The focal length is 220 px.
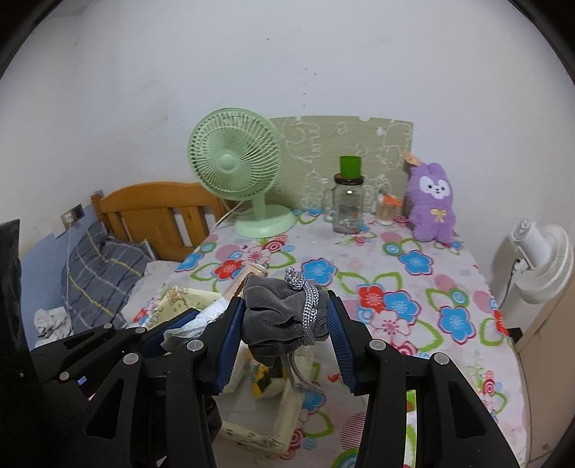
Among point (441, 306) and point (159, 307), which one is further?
point (441, 306)

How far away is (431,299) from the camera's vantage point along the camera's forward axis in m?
0.332

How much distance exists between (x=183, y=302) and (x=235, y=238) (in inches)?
12.01

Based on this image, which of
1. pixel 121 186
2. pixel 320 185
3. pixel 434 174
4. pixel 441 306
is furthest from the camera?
pixel 121 186

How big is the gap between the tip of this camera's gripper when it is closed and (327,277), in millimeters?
299

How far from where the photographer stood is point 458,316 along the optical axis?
0.936 feet

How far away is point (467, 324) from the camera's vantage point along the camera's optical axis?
26.6 cm

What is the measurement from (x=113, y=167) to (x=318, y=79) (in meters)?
0.998

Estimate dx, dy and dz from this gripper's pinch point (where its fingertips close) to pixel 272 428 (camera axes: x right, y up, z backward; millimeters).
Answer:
(-16, -170, -60)

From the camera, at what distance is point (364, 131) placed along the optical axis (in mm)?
517

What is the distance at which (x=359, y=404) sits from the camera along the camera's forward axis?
212 mm

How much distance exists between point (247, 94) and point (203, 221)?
0.485m

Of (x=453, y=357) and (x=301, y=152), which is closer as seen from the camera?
(x=453, y=357)

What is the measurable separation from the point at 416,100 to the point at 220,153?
20.63 inches

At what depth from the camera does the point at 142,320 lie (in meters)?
0.348

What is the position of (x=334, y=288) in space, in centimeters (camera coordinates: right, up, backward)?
(8.9, -7.6, -39.1)

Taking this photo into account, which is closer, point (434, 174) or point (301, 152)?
point (434, 174)

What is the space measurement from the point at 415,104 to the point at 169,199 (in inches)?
34.93

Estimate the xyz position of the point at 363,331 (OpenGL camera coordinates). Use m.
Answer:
(0.033, -0.037, -0.086)

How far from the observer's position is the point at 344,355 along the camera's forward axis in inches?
3.15

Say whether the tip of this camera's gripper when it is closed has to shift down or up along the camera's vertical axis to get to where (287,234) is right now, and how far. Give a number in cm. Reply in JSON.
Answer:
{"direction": "up", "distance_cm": 6.6}

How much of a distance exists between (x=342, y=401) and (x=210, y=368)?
0.232 meters

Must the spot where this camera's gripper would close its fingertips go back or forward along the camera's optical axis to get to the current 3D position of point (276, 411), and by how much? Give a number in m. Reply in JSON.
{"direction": "forward", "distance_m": 0.078}

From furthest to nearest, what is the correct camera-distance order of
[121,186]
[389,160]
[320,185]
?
[121,186] → [320,185] → [389,160]

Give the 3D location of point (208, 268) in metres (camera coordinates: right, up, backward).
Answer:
(-0.173, -0.049, -0.474)

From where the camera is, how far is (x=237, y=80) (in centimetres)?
50.7

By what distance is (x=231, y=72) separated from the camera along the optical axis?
494 mm
